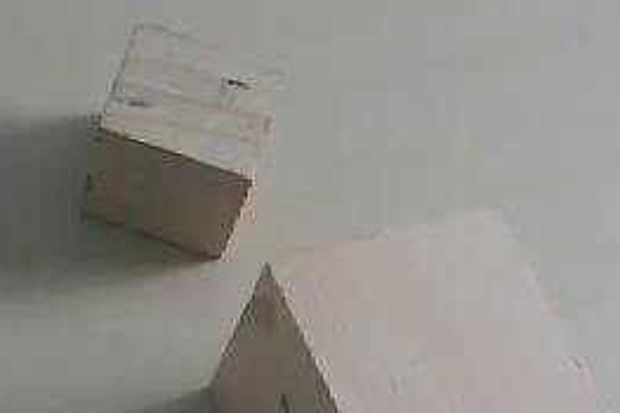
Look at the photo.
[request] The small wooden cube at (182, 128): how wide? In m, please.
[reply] Close to 0.048 metres.
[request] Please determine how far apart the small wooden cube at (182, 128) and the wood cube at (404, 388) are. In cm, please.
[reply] 12.0 centimetres
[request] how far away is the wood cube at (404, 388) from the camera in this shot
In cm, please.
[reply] Approximately 31.3 centimetres.
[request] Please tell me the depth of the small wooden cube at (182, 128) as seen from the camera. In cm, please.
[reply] The small wooden cube at (182, 128) sits about 36.7 centimetres away.
